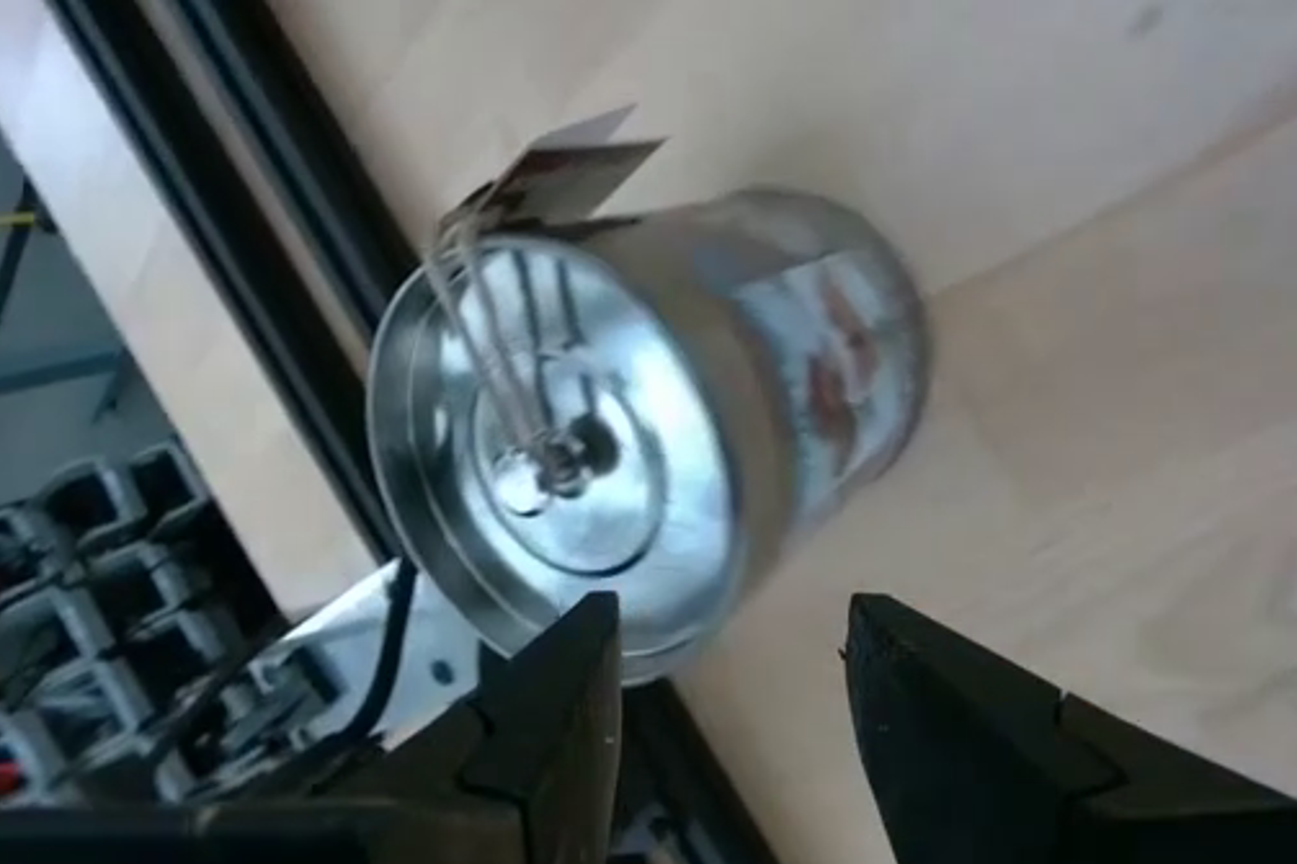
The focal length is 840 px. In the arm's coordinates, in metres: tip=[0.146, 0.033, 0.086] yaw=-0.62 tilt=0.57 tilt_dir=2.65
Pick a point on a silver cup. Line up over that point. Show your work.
Silver cup: pixel (656, 398)
Where the gripper would land: (842, 500)
Error right in the image ≈ -0.021 m
Error up in the image ≈ 0.022 m
Image right, in the arm's axes = (cos(yaw), sin(yaw)) = (cos(-0.62), sin(-0.62)) = (0.814, -0.581)
Image up, in the arm's axes = (-sin(yaw), cos(yaw)) = (0.581, 0.814)
Move = error right × image right + error up × image up = -0.021 × (0.814, -0.581) + 0.022 × (0.581, 0.814) = (-0.004, 0.030) m
Goal = tip + move = (0.146, 0.033) + (-0.004, 0.030) = (0.142, 0.063) m
Distance to move = √((-0.004)² + 0.030²) = 0.030 m
Lined up to begin with (within 0.02 m)? 0.030 ≥ 0.02, so no
